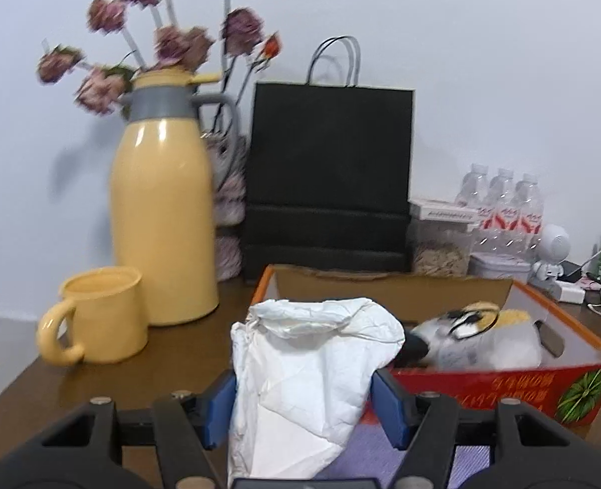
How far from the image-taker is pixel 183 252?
43.1cm

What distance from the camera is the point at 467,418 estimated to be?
0.090 m

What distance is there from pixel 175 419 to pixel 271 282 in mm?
346

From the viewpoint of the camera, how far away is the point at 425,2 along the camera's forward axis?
595mm

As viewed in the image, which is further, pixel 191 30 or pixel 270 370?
pixel 191 30

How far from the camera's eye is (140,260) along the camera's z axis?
412mm

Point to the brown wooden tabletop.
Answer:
[146, 394]

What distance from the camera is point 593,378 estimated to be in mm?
224

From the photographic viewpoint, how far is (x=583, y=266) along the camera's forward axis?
70.5 centimetres

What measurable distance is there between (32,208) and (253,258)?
557 mm

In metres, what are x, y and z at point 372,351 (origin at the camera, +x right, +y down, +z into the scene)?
(0.029, 0.043, 0.144)

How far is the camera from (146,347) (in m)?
0.379

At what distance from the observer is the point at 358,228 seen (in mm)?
581

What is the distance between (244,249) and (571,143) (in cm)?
73.9

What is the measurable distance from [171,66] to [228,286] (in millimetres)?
347

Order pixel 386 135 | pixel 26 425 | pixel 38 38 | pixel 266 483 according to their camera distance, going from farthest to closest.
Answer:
1. pixel 38 38
2. pixel 386 135
3. pixel 26 425
4. pixel 266 483

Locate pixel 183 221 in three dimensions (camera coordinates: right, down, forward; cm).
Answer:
(-13.8, -2.9, 42.8)

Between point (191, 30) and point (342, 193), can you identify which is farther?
point (342, 193)
